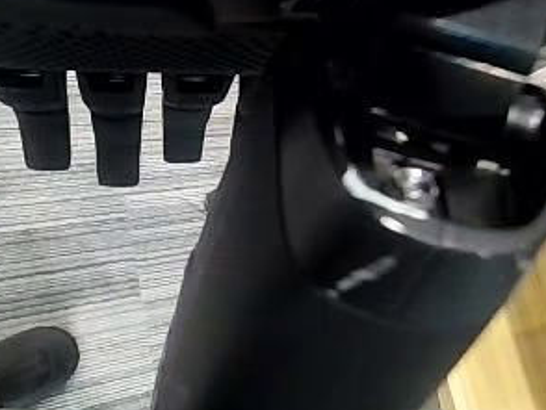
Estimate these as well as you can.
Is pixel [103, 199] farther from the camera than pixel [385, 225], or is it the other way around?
pixel [103, 199]
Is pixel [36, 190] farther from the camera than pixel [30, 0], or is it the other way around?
pixel [36, 190]
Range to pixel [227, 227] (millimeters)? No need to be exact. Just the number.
71
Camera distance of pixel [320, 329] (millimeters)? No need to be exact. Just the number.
64
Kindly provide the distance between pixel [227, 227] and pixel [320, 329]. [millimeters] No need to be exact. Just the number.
17
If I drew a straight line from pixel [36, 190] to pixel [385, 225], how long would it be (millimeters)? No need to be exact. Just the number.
570
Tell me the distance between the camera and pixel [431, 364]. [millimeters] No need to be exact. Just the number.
66
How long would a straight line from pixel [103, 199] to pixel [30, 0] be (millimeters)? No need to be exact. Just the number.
557
